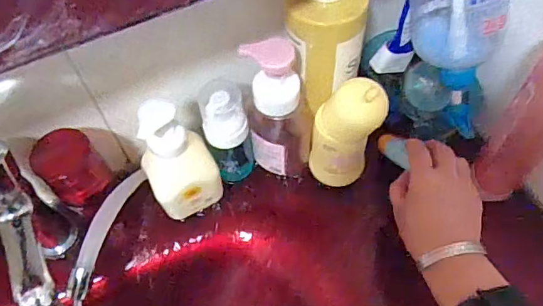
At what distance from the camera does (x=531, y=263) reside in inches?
20.79

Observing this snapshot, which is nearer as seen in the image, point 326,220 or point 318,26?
point 318,26

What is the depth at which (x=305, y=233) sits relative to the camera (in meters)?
0.561

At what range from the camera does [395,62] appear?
1.732 ft

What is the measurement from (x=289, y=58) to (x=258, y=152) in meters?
0.155

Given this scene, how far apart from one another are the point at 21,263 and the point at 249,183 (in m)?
0.249

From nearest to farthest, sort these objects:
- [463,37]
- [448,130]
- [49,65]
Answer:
[49,65], [463,37], [448,130]

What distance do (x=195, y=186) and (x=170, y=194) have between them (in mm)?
28

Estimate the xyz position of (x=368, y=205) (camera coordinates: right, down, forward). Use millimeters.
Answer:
(115, 63, 555)

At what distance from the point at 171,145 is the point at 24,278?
0.167 metres

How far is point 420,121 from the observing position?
1.723 feet

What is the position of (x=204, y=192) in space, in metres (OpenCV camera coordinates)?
(-0.071, 0.042, 0.496)

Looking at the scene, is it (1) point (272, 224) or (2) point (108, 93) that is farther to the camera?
(1) point (272, 224)

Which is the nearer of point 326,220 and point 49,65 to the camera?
point 49,65

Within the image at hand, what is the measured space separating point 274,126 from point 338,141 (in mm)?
85

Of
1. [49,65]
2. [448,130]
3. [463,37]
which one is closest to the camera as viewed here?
[49,65]

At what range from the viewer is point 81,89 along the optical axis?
0.443 meters

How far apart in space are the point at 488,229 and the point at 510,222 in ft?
0.085

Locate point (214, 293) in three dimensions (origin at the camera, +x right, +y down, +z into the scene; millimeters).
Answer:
(-71, 173, 575)

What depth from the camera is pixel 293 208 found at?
561 millimetres

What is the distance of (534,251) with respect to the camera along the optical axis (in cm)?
52.3

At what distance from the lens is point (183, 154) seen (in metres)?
0.450

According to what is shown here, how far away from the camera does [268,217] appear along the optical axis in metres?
0.557
